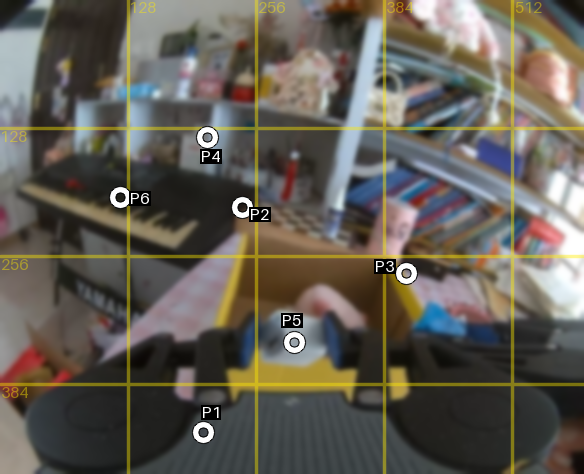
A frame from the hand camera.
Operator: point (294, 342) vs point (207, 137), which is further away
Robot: Point (207, 137).
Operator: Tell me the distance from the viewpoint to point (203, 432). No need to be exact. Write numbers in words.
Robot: Five centimetres.
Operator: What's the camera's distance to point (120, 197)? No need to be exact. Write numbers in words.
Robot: Sixty-one centimetres.
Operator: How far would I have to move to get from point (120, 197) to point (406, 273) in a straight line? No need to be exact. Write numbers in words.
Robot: Seventy-six centimetres.
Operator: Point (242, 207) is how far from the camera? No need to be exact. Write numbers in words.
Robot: Sixty-six centimetres.
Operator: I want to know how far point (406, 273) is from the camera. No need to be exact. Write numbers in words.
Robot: Sixty-two centimetres.
